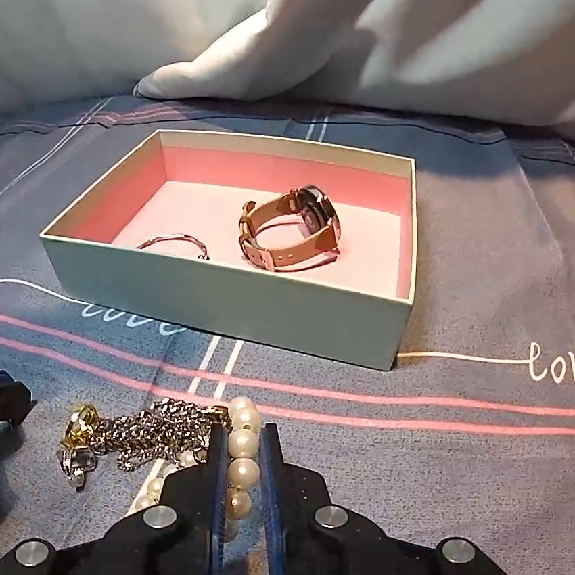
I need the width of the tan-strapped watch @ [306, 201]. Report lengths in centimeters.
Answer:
~6.3 cm
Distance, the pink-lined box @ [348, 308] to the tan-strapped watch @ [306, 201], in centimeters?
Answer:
~10.6 cm
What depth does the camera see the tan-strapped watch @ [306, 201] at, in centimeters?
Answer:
~25.7 cm
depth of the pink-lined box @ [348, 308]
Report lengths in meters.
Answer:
~0.180 m
